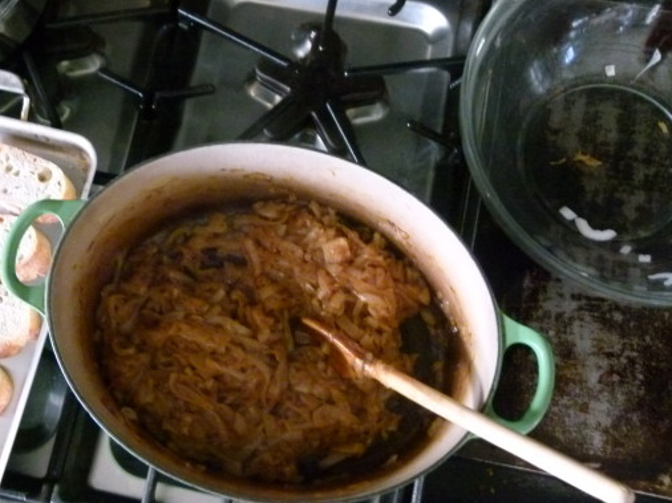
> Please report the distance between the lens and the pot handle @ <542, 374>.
78.2 cm from the camera.
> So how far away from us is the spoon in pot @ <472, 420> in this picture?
That's 76.8 cm.
